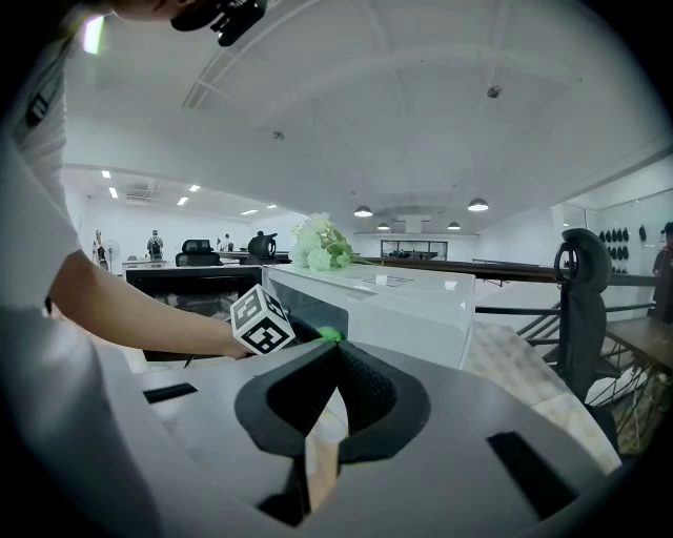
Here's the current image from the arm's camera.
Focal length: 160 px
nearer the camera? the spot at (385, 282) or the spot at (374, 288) the spot at (374, 288)
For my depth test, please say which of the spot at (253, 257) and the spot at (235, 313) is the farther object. the spot at (253, 257)
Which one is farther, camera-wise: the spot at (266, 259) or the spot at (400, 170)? the spot at (400, 170)
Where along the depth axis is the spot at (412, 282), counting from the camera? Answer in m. 0.21 m
